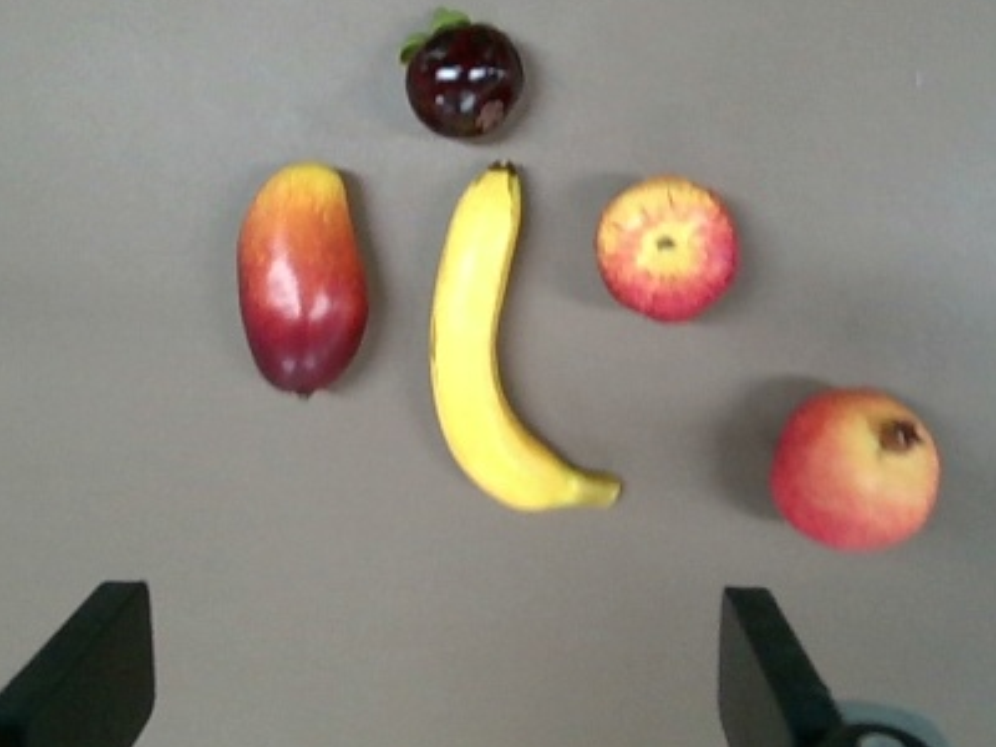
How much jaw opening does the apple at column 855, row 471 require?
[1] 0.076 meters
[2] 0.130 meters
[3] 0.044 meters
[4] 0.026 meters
[1]

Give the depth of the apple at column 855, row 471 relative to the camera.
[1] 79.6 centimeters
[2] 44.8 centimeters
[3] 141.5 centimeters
[2]

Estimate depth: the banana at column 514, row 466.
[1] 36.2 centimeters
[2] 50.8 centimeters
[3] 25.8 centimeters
[2]

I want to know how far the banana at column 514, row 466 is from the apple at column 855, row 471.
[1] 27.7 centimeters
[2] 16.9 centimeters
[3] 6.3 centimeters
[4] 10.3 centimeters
[2]

